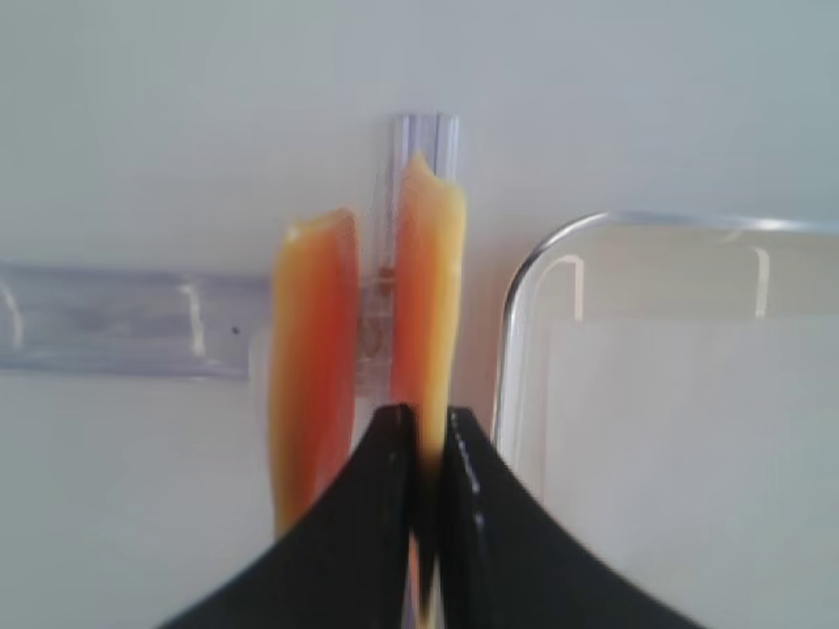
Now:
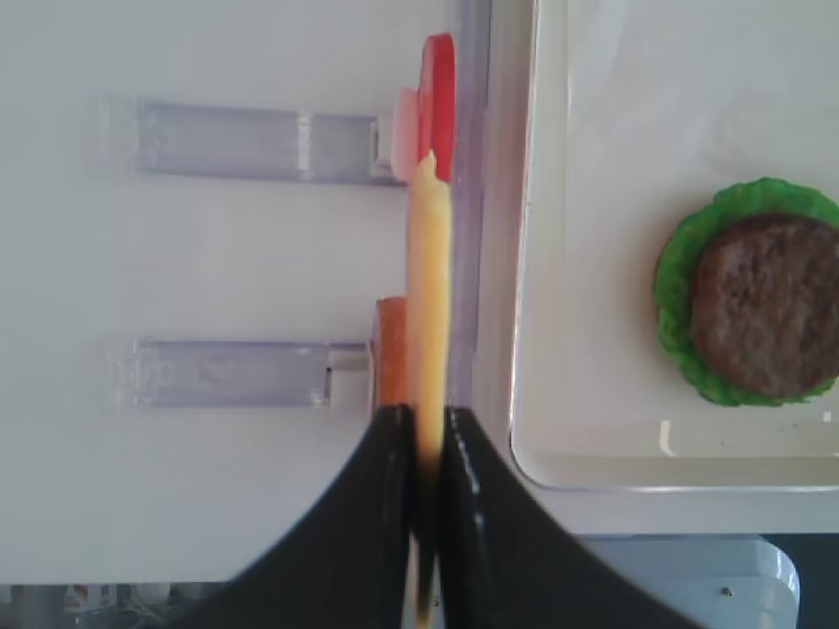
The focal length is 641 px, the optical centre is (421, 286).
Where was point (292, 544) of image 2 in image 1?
on the gripper
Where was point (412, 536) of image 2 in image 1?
on the gripper
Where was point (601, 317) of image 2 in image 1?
out of view
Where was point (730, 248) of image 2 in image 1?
out of view
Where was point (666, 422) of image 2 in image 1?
out of view
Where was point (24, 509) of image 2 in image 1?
out of view
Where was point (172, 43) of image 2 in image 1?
out of view
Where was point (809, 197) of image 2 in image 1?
out of view
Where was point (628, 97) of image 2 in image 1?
out of view
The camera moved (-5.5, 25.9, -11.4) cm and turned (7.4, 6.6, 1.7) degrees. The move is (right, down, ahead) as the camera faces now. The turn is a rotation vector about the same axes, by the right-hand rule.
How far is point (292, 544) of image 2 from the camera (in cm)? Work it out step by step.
Match in image 1: it moves with the camera, so can't triangulate
Depth ≈ 7.4 cm
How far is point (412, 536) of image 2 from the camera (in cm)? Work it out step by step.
Match in image 1: it moves with the camera, so can't triangulate
Depth ≈ 10.2 cm
